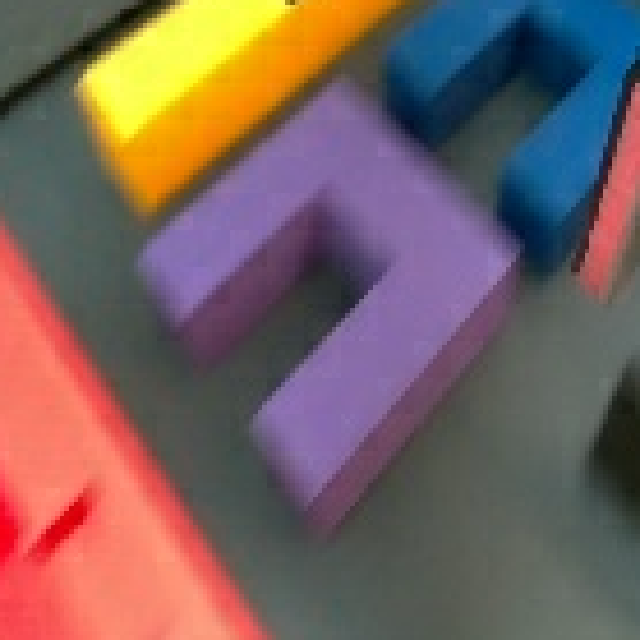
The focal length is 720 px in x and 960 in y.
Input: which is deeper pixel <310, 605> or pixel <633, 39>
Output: pixel <633, 39>
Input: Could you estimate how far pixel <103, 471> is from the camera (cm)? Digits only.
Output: 21.1
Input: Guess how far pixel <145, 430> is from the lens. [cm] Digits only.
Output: 27.7
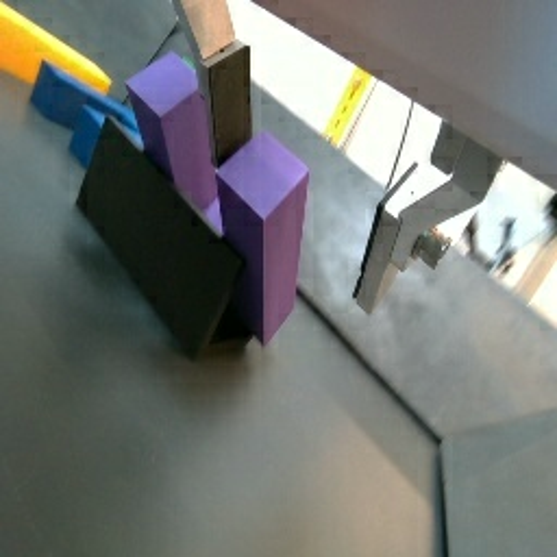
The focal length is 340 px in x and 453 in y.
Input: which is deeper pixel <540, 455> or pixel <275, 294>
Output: pixel <540, 455>
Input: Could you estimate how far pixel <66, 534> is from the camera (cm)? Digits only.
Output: 8.8
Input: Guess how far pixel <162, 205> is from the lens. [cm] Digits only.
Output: 18.8
